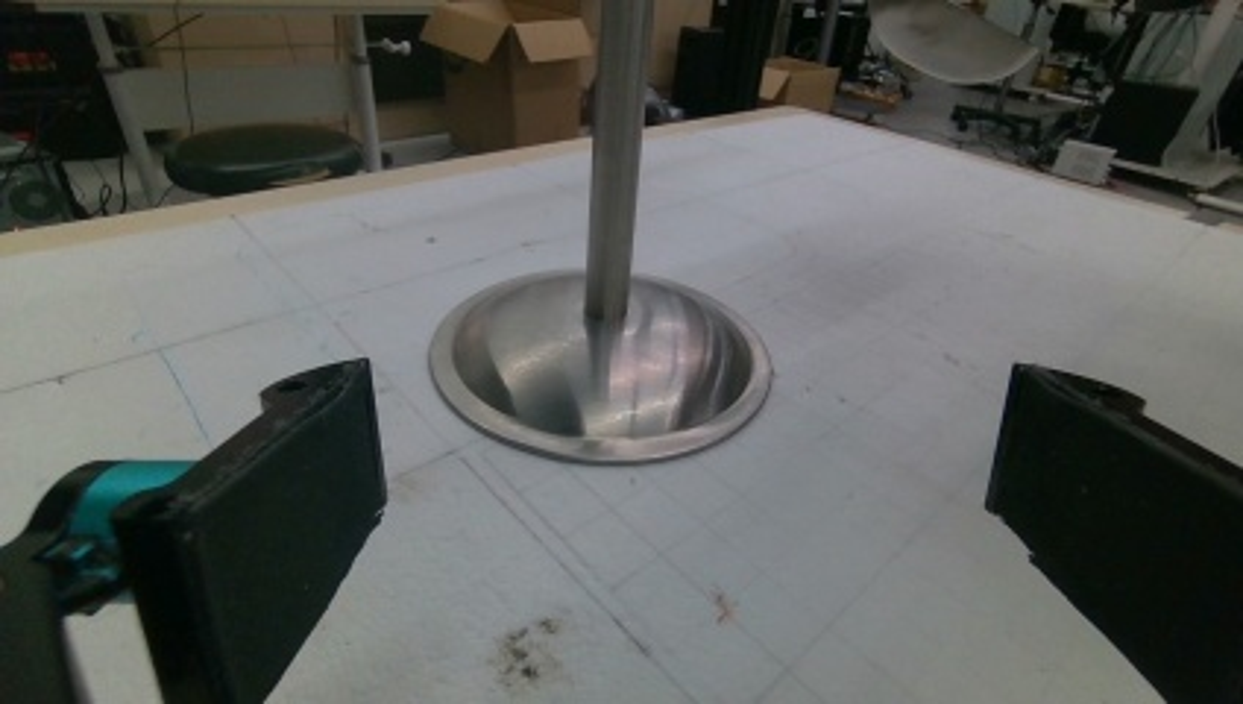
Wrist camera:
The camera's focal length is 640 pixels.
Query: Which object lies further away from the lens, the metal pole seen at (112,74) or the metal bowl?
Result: the metal pole
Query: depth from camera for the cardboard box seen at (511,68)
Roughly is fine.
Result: The camera is 197cm from the cardboard box seen at (511,68).
